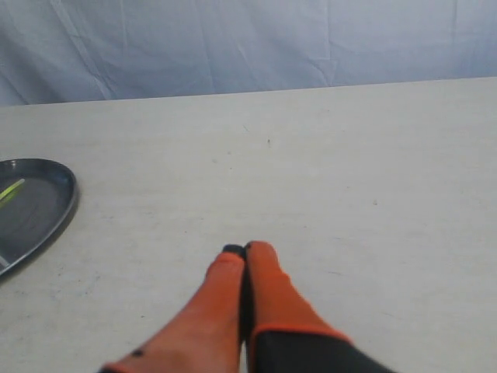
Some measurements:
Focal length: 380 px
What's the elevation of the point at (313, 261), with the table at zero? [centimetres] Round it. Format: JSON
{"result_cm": 0}
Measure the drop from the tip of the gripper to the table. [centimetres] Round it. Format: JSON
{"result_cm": 17}
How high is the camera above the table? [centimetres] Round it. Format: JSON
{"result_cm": 27}
